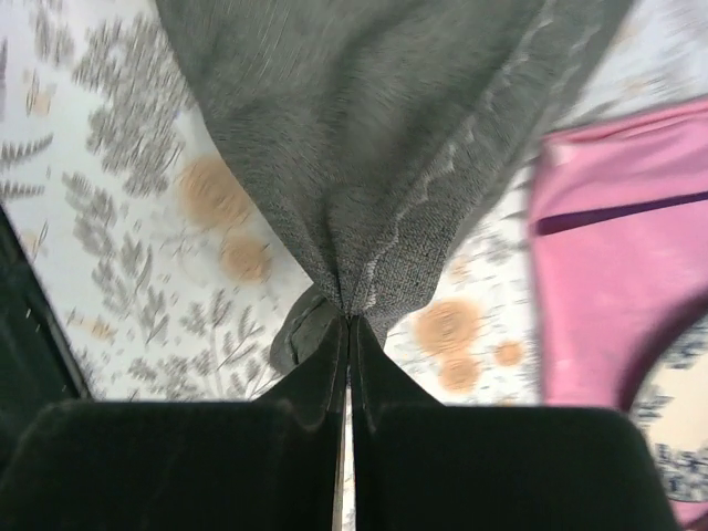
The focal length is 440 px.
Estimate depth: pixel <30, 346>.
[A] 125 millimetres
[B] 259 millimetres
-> [B]
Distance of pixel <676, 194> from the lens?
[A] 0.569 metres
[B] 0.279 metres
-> [B]
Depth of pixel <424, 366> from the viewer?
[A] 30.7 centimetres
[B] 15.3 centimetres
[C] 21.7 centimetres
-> [A]
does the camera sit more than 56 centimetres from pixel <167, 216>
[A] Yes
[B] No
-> [B]
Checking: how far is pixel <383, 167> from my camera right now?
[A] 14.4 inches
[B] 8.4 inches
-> [B]
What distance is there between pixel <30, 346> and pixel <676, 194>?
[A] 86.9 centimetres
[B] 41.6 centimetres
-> [B]
